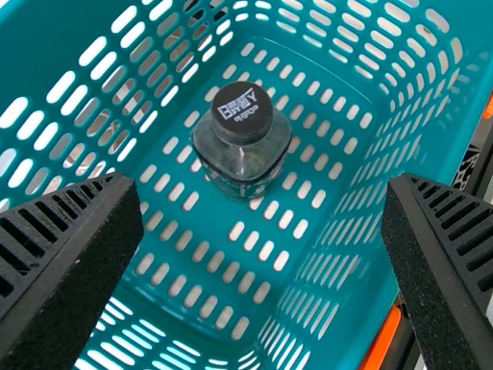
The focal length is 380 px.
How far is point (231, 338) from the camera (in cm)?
34.6
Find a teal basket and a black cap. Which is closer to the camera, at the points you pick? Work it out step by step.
Teal basket: pixel (371, 37), depth ≈ 37.6 cm
Black cap: pixel (241, 108), depth ≈ 24.0 cm
Depths: 24.0 < 37.6
Answer: black cap
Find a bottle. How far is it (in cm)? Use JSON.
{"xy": [241, 138], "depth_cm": 23.8}
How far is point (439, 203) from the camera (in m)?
0.10
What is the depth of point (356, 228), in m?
0.28
